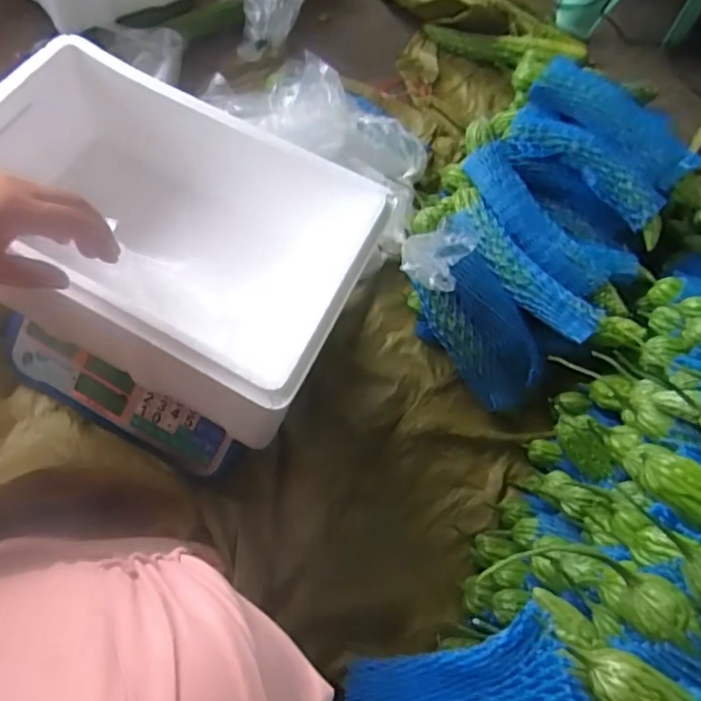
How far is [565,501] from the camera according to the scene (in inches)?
26.25

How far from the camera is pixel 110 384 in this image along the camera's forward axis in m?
0.635

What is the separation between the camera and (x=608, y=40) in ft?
3.786

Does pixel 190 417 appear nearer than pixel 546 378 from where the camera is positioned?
Yes

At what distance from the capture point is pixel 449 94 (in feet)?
3.319

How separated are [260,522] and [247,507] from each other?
0.069 feet

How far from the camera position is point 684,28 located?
115.8 cm

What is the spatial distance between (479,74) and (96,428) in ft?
2.945

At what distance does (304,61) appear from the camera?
0.761 metres

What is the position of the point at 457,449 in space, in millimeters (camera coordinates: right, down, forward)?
(132, 125, 771)

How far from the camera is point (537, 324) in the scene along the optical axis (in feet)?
2.509

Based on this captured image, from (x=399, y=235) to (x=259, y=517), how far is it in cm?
40.4

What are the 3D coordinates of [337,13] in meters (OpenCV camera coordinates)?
(-0.030, -0.656, 1.074)

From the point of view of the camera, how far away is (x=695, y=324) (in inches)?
26.76

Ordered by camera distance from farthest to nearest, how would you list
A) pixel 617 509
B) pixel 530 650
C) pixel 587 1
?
pixel 587 1 > pixel 617 509 > pixel 530 650

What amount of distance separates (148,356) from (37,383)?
0.660 feet

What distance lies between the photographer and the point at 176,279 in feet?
1.839

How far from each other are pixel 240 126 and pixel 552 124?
47.3 centimetres

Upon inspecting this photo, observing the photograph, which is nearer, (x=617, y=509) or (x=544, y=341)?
(x=617, y=509)

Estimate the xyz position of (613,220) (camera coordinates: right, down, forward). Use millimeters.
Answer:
(365, -188, 849)

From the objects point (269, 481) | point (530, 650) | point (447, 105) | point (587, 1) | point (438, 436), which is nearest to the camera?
point (530, 650)

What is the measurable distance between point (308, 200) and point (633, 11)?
0.915m
